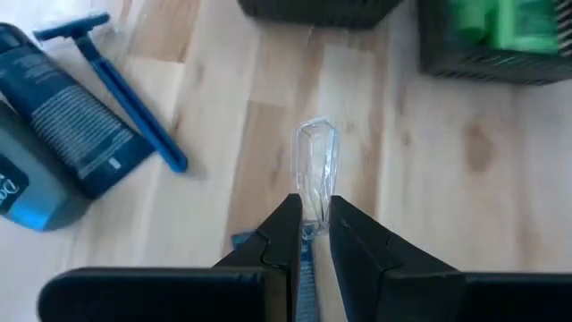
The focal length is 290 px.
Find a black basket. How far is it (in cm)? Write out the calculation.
Location: (344, 13)
Edges: (248, 14), (386, 14)
Size in pixels = 386 − 248 = 138 px
Real size ≈ 8.6 cm
Depth = focal length × real size ÷ size in pixels = 290 × 8.6 ÷ 138 = 18.1 cm
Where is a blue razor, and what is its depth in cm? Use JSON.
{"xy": [74, 30], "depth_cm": 16.9}
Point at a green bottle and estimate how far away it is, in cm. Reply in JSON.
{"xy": [525, 32], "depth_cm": 17.5}
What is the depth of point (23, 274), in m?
0.155
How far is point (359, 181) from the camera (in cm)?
17.7
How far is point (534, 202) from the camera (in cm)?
18.2
